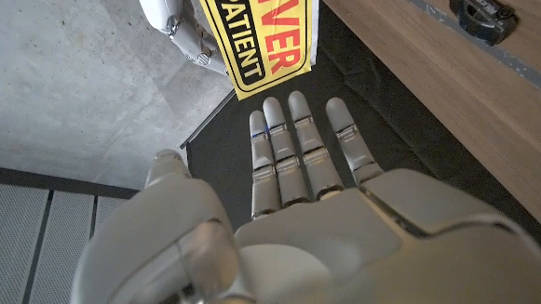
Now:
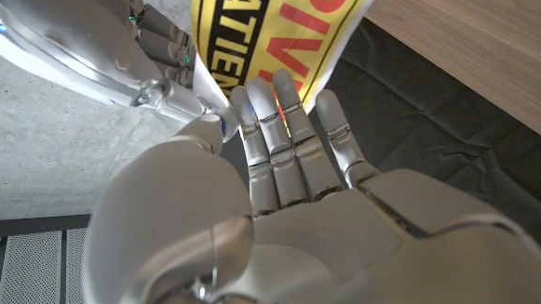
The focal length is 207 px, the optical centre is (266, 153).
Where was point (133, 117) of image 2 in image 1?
[145, 97]
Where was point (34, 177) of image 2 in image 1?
[37, 131]
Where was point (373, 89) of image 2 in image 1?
[372, 120]
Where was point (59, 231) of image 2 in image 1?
[46, 191]
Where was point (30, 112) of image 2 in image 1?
[51, 69]
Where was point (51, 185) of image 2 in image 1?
[51, 143]
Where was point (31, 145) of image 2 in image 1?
[43, 100]
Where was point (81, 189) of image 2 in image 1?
[78, 154]
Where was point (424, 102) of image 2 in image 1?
[413, 140]
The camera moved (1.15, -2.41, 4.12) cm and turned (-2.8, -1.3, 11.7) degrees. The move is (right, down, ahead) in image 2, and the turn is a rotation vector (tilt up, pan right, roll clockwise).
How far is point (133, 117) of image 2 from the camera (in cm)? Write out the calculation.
In image 1: (145, 97)
Lens distortion: small
With the camera's turn undone = (145, 97) rotated by (2.8, 1.3, -11.7) degrees = (140, 112)
Disparity in x = 140 − 133 = 7 px, too small to triangulate
Depth by eye ≈ 92.1 cm
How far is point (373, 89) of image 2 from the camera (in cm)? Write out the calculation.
In image 1: (372, 120)
Lens distortion: small, but non-square pixels can throw off triangulation
Depth by eye ≈ 50.6 cm
